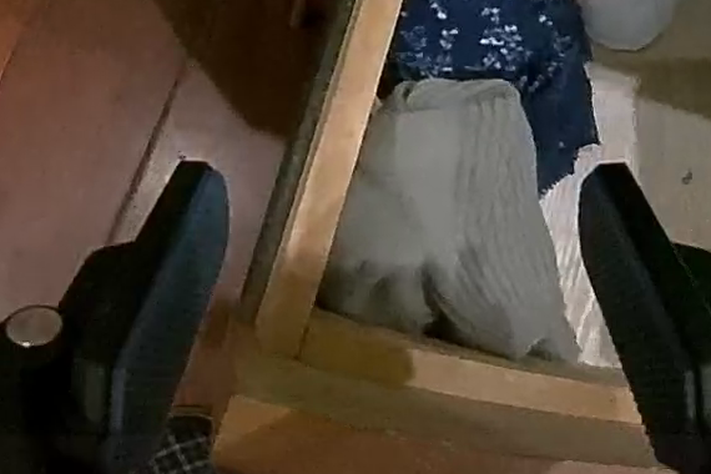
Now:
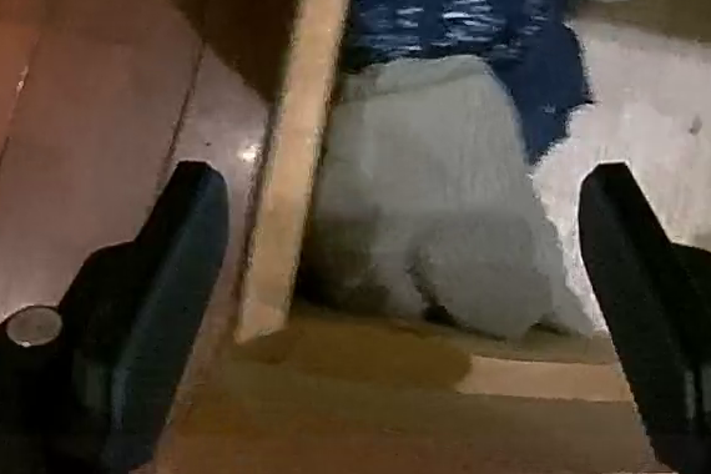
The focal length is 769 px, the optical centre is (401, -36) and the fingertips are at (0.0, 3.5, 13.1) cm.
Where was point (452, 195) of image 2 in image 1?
[470, 212]
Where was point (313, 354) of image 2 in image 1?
[327, 359]
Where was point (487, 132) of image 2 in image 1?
[507, 156]
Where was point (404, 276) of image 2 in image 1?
[416, 288]
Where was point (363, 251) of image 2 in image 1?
[381, 261]
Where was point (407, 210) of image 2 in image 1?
[426, 223]
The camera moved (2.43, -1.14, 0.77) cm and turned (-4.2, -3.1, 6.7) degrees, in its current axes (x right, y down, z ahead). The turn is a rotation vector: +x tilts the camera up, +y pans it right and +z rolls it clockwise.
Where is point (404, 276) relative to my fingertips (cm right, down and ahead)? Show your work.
Match in image 1: (416, 288)
Lens distortion: significant, but it mostly cancels in the depth
With the camera's turn undone = (416, 288) rotated by (4.2, 3.1, -6.7) degrees = (490, 218)
Parallax in x = 490 - 404 = 86 px
Pixels from centre = 490 - 401 = 89 px
Depth = (focal length * move right - pixels from centre * move ahead) / parallax = (769 * 2.43 - 89 * 0.77) / 86 = (1868.67 - 68.53) / 86 = 1800.14 / 86 = 20.9 cm
Right of the camera ~ 0.1 cm
Down from the camera ~ 9.0 cm
From the fingertips = (right, down, depth) - fingertips = (0.1, 9.0, 20.9) - (0.0, 3.5, 13.1) = (0.1, 5.5, 7.8) cm
If I closed now, would that point be between the fingertips? no
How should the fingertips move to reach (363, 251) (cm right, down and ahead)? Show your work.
Match in image 1: (381, 261)
Lens distortion: significant, but it mostly cancels in the depth
With the camera's turn undone = (381, 261) rotated by (4.2, 3.1, -6.7) degrees = (453, 196)
Parallax in x = 453 - 363 = 90 px
Pixels from centre = 453 - 401 = 52 px
Depth = (focal length * move right - pixels from centre * move ahead) / parallax = (769 * 2.43 - 52 * 0.77) / 90 = (1868.67 - 40.04) / 90 = 1828.63 / 90 = 20.3 cm
Right of the camera ~ -1.0 cm
Down from the camera ~ 8.0 cm
From the fingertips = (right, down, depth) - fingertips = (-1.0, 8.0, 20.3) - (0.0, 3.5, 13.1) = (-1.0, 4.5, 7.2) cm
If I closed now, would that point be between the fingertips? no
